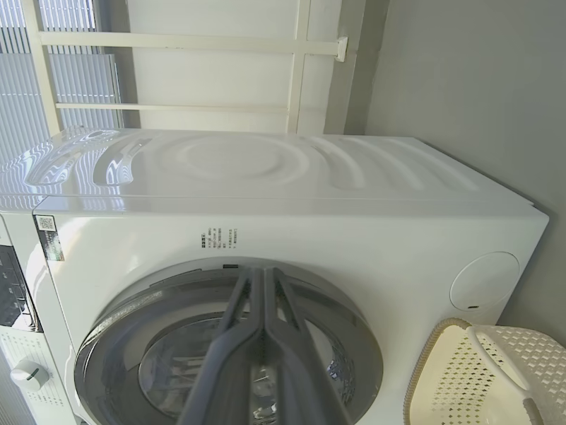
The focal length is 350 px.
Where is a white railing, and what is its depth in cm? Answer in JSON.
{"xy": [295, 46], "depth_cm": 106.1}
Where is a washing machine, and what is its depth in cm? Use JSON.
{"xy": [109, 232], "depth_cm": 41.8}
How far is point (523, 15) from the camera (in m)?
0.51
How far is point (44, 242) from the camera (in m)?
0.42
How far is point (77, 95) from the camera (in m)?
1.20
